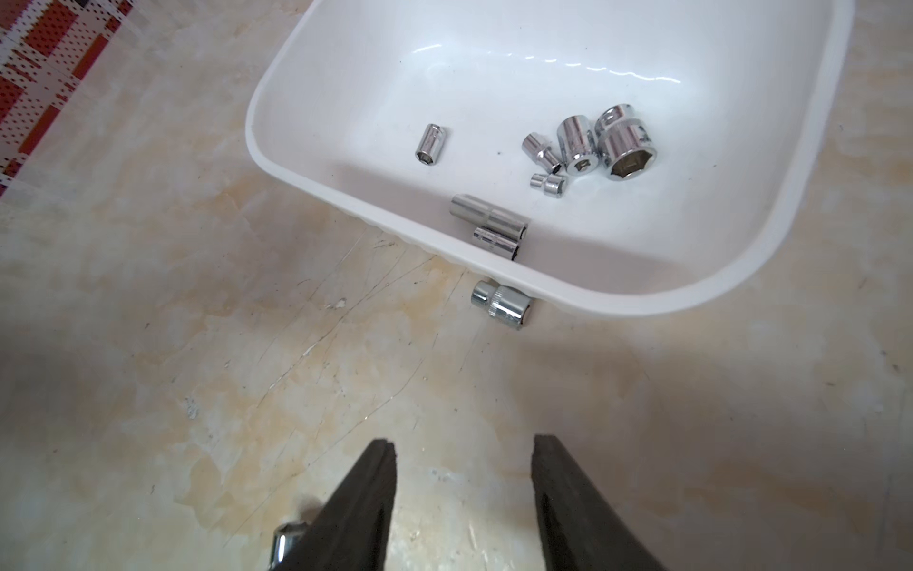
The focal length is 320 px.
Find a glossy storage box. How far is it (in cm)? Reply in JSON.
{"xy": [494, 60], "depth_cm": 22.4}
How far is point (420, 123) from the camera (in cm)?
22.8
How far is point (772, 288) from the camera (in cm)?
14.6
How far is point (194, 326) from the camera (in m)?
0.232
